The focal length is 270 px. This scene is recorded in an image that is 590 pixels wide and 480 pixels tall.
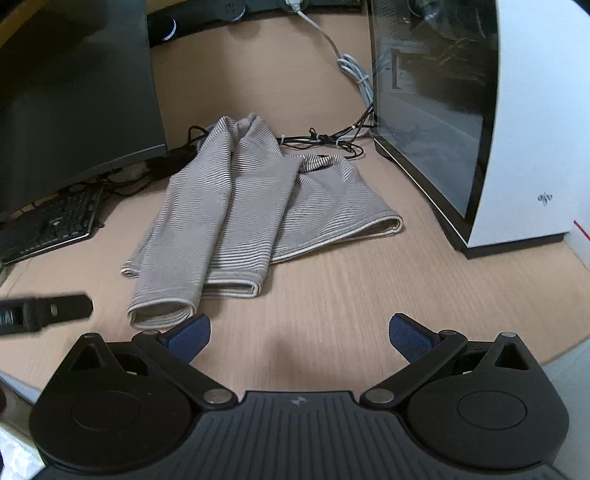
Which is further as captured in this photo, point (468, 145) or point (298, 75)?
point (298, 75)

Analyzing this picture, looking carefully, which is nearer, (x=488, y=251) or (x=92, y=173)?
(x=488, y=251)

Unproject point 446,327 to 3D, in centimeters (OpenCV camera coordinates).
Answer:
(13.0, 7.3, 20.8)

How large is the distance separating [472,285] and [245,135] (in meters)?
0.426

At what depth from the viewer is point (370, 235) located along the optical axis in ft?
1.005

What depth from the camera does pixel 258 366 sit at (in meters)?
0.204

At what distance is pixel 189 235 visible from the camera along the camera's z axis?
1.012 ft

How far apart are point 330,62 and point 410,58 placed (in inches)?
9.47

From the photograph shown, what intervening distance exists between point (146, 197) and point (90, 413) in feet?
1.677

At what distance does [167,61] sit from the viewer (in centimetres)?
43.9

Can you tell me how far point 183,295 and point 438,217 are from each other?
0.309 metres

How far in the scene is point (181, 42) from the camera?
42.2 cm

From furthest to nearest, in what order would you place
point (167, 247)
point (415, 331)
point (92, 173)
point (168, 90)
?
point (168, 90) → point (92, 173) → point (167, 247) → point (415, 331)

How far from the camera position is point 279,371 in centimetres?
19.9

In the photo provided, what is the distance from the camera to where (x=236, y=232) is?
0.314 meters

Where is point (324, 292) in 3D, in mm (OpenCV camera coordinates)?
(25, 46, 257)

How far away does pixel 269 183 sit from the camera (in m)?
0.389

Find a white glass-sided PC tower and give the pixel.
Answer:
(479,122)
